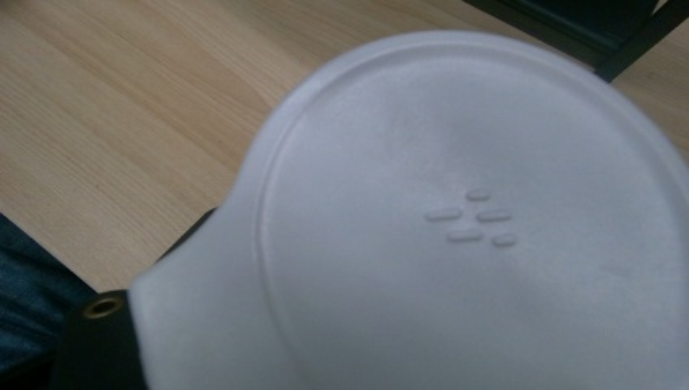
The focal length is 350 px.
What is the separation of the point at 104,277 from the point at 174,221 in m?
0.039

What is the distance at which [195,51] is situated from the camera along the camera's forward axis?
0.206m

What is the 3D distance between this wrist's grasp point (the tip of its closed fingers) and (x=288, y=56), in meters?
0.136

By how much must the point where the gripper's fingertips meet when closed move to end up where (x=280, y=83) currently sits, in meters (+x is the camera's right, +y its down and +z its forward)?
(-0.045, -0.072, 0.087)

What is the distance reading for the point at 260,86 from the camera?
19.9 cm

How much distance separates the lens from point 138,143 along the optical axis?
7.32 inches

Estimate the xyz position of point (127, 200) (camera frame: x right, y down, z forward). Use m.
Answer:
(-0.108, 0.002, 0.176)

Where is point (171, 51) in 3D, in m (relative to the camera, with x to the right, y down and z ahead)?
(-0.100, -0.085, 0.205)

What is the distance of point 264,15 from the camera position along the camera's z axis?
0.215m

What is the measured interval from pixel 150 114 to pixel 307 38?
10.0 cm

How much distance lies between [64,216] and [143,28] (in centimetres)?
11.9

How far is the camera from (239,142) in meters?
0.188

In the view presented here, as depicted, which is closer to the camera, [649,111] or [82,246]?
[82,246]

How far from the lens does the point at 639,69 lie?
208 mm

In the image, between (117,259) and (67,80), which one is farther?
(67,80)

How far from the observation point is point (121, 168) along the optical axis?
0.181m

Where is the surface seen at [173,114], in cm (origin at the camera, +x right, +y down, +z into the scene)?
(-9.3, -4.5, 19.2)

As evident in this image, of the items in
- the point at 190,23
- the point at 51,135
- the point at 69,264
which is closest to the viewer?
the point at 69,264

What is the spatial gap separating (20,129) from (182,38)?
9.9cm

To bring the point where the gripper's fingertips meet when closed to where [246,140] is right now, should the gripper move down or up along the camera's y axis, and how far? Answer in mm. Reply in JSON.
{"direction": "up", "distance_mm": 38}

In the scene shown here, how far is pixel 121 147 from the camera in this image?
0.185 m

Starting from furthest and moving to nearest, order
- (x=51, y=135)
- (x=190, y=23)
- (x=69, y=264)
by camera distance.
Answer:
(x=190, y=23), (x=51, y=135), (x=69, y=264)

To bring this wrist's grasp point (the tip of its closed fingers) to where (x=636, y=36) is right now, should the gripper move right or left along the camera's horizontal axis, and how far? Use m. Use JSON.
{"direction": "right", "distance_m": 0.137}

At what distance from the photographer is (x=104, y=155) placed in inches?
7.21

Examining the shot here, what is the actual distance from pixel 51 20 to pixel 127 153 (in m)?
0.107

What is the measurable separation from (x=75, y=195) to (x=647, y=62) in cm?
32.8
